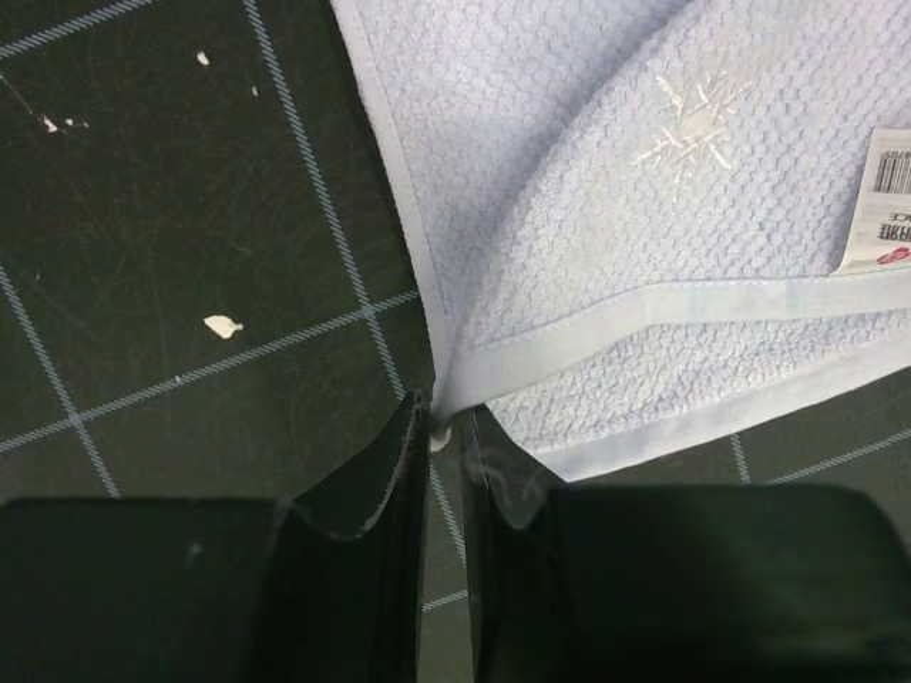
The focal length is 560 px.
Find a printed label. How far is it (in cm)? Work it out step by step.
Position in the image: (880, 226)
Edges: (871, 138), (871, 271)
Size in pixels = 271 − 138 = 133 px
True size ≈ 4.1 cm
Distance from the camera = focal length × true size ÷ size in pixels = 560 × 4.1 ÷ 133 = 17.3 cm
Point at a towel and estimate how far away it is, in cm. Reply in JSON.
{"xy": [624, 177], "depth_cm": 16.4}
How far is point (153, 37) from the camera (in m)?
0.163
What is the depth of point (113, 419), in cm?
18.4
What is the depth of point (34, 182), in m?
0.169
